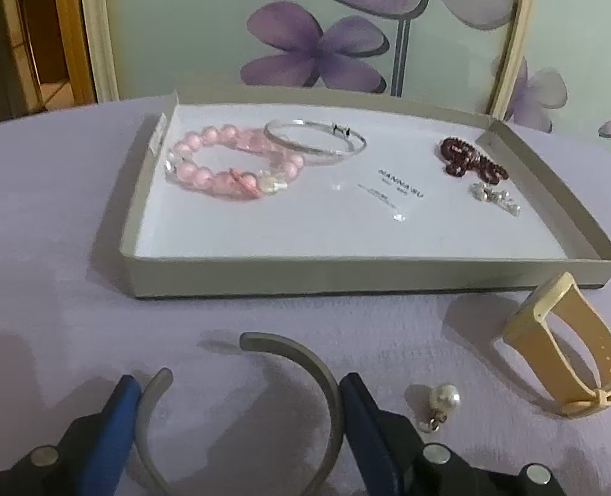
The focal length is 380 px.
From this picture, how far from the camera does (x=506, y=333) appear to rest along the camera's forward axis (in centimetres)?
15.2

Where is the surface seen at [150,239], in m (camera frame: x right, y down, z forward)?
(-0.075, -0.005, 0.173)

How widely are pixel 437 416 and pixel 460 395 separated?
0.018 metres

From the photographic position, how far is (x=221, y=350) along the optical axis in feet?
0.456

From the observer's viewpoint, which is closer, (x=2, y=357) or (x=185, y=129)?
(x=2, y=357)

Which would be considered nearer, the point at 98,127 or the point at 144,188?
the point at 144,188

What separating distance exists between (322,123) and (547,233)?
19.2cm

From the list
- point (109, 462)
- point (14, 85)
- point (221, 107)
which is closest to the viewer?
point (109, 462)

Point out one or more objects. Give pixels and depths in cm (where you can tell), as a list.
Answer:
- pink bead bracelet (227, 165)
- grey open cuff (243, 434): 11.6 cm
- dark red bead string (469, 162)
- silver bangle (314, 144)

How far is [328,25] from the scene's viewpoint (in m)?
0.597

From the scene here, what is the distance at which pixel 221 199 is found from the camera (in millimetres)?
205

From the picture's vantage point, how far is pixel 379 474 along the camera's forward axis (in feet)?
0.252

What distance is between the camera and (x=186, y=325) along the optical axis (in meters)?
0.145

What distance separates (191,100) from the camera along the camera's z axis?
27.1 cm

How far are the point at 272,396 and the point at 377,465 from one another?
0.058 m

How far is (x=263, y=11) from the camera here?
559mm

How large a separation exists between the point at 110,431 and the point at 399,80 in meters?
0.771

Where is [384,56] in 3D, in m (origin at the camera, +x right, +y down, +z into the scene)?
(0.165, -0.373, 0.656)
